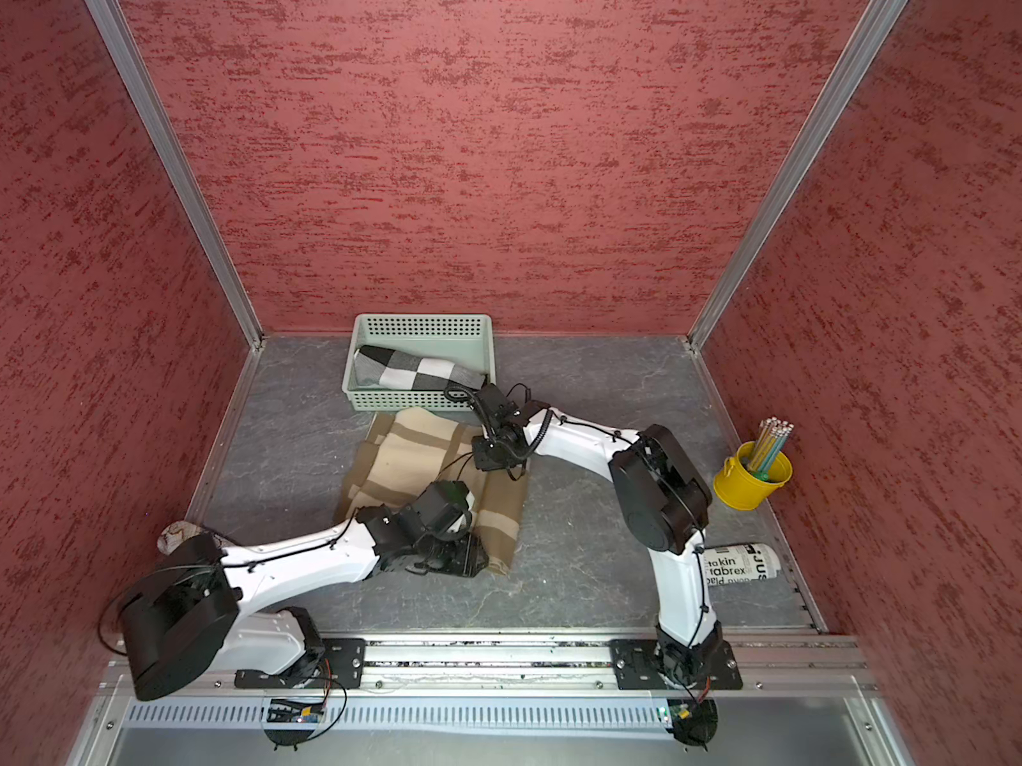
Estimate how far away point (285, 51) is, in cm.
75.8
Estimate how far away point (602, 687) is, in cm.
73.9
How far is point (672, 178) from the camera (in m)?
0.93
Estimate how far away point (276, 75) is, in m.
0.79
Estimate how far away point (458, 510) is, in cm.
65.8
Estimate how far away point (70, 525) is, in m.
0.68
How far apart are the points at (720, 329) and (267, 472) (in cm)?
113.8
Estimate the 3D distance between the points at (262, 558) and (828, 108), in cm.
113.0
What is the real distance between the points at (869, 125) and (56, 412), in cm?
132.4
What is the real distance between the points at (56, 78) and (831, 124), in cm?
124.5
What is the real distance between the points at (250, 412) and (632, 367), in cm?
94.1
